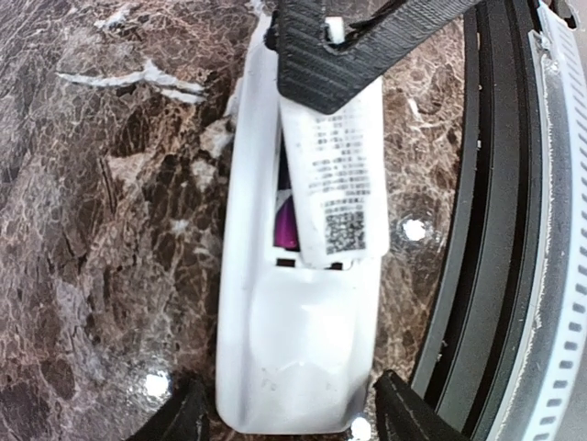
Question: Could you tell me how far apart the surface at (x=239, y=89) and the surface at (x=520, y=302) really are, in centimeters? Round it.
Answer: 16 cm

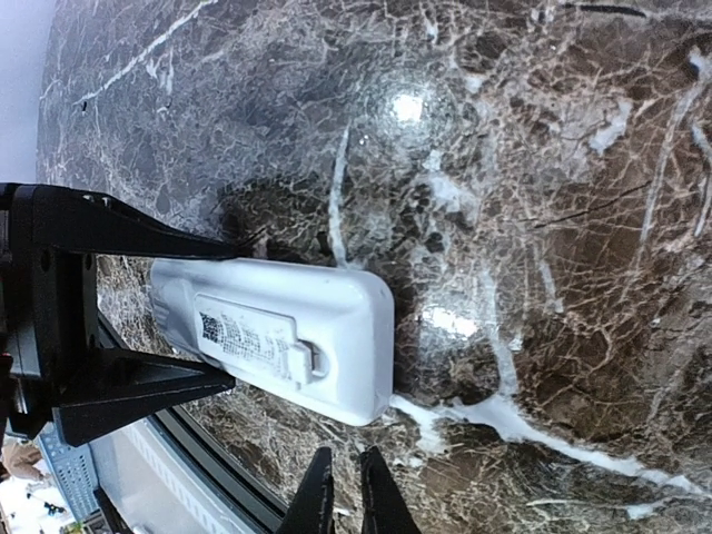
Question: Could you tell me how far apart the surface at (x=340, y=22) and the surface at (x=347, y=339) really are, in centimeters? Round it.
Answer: 10 cm

